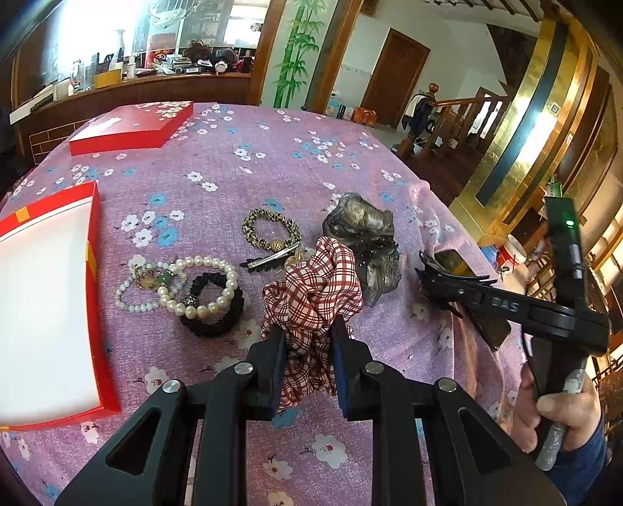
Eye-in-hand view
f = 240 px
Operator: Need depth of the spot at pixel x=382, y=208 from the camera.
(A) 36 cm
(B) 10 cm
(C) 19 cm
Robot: A
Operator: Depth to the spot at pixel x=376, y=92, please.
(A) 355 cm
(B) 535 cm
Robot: A
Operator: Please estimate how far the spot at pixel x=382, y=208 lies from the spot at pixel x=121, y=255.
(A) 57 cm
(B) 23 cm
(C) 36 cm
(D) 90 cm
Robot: C
